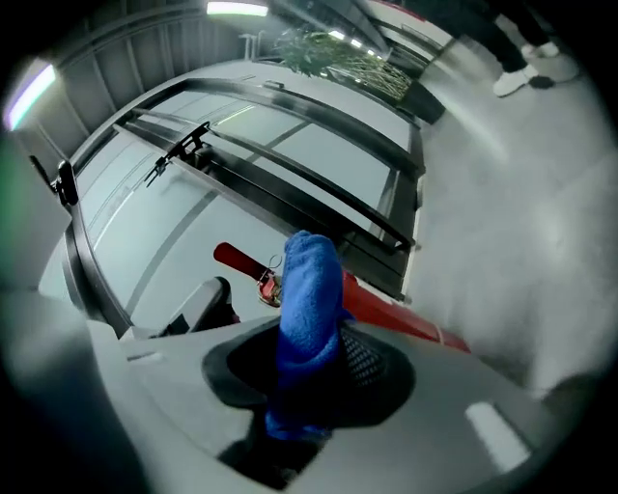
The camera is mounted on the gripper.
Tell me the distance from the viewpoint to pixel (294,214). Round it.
About 0.55 m.

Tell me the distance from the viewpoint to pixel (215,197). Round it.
About 0.50 m.

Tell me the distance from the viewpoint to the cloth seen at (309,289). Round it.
About 0.08 m.

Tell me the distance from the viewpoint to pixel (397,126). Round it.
About 1.09 m.

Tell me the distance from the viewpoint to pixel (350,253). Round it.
About 0.55 m.

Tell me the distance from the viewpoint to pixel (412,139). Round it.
About 1.01 m.

